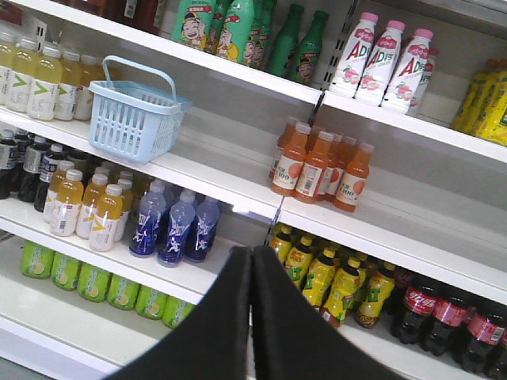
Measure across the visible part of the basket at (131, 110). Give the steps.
Actual span: about 24.0 cm
Edges: (94, 96), (179, 129)
Span in pixels = sqrt((179 - 94)^2 + (129 - 96)^2) = 91 px
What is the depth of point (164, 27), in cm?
123.1
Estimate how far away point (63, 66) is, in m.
1.022
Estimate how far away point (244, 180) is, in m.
1.073
